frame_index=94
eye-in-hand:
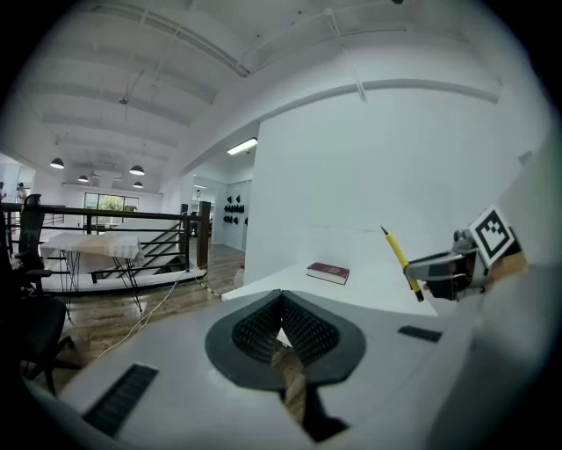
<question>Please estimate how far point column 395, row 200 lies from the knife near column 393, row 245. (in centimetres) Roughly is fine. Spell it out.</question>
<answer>Sixty-five centimetres</answer>
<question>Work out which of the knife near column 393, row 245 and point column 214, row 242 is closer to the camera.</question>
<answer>The knife near column 393, row 245</answer>
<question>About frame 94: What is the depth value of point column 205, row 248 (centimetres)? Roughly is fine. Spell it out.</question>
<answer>Two hundred eight centimetres</answer>
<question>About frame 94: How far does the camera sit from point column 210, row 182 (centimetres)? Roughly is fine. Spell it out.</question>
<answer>Four hundred fifty-six centimetres</answer>
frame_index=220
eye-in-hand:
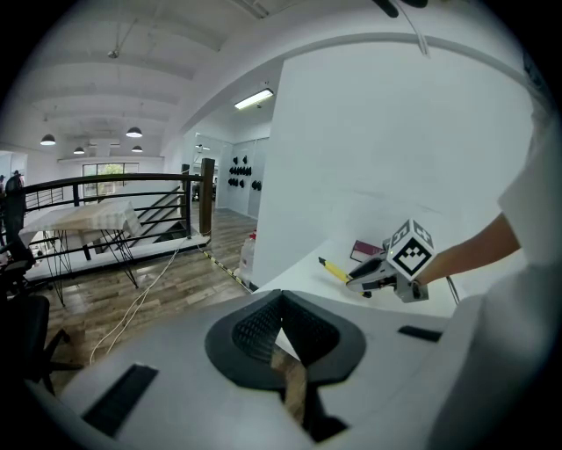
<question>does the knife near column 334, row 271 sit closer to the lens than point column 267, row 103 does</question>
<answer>Yes</answer>
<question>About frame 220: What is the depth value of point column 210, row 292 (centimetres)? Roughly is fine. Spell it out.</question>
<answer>One hundred eleven centimetres</answer>
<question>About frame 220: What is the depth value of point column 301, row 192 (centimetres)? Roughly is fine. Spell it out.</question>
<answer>Eighty centimetres</answer>
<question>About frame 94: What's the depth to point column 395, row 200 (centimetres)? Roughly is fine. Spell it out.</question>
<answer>Sixty-two centimetres</answer>
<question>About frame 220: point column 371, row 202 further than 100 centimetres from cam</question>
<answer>No</answer>
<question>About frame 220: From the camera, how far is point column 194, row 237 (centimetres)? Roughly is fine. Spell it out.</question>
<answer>One hundred eighty-seven centimetres</answer>
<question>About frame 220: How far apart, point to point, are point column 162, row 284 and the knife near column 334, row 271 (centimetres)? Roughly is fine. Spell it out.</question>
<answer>One hundred fifty-eight centimetres</answer>
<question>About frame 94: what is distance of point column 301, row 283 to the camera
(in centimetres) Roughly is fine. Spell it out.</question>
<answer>Sixty-four centimetres</answer>
